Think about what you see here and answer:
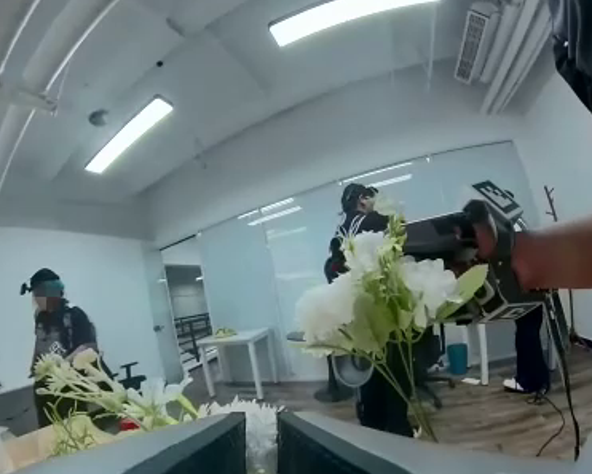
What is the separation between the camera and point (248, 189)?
316.3cm

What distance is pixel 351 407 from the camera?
1.856 m

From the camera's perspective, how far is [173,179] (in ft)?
11.470

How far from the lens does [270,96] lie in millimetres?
2686

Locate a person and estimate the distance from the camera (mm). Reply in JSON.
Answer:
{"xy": [59, 339], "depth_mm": 1005}

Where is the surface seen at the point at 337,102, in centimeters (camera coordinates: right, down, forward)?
(52.2, -163.3, 290.1)

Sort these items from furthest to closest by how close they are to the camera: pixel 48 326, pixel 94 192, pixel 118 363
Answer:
pixel 94 192, pixel 118 363, pixel 48 326

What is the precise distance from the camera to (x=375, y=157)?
2772 millimetres

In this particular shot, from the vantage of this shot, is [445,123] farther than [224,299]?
No

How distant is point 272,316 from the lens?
2.936m

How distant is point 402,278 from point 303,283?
274.9cm

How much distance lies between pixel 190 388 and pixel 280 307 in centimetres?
169.9

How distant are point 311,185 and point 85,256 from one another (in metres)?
2.978

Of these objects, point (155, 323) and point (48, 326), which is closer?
point (48, 326)

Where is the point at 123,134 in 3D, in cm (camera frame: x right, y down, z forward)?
(-143.9, -97.2, 178.9)

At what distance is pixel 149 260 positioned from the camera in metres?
3.285

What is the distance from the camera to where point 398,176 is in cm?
271.5

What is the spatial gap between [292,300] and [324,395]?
1.174m
